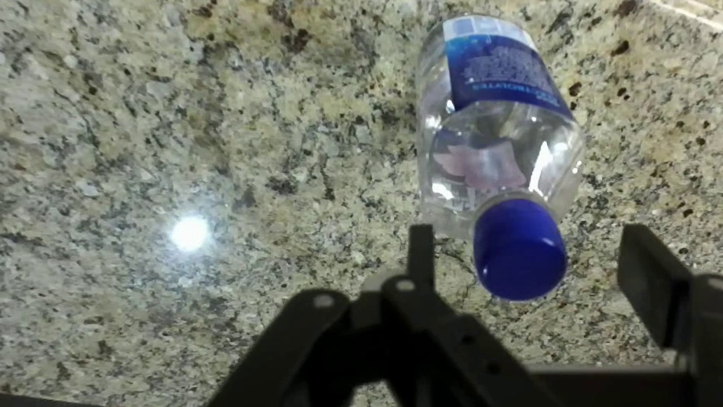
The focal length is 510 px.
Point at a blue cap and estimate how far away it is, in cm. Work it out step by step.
Pixel: (519, 251)
Opposite edges: (502, 201), (533, 299)
Apparent size = √((533 − 502)² + (299 − 201)²) = 103 px
Actual size ≈ 3.4 cm
Distance from the camera = focal length × actual size / apparent size = 510 × 3.4 / 103 = 16.8 cm
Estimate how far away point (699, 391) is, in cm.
8.1
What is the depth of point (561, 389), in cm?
9.2
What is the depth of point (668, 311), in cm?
13.3
